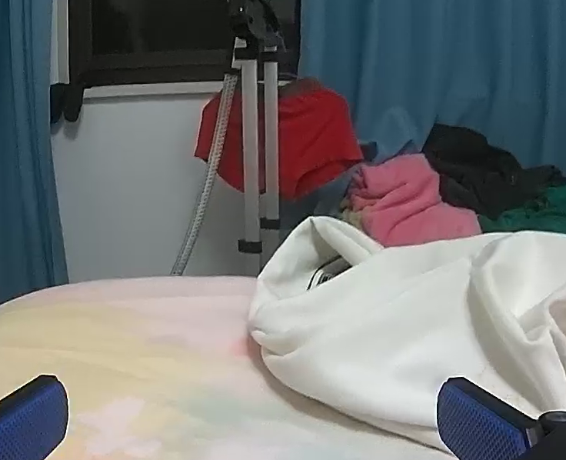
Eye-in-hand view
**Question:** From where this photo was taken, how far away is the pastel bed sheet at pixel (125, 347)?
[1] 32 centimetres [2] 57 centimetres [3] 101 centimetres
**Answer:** 2

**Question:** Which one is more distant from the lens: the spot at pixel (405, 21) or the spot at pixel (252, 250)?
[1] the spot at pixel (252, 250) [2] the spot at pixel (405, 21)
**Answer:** 2

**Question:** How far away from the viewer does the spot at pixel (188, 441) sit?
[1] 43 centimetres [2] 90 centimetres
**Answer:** 1

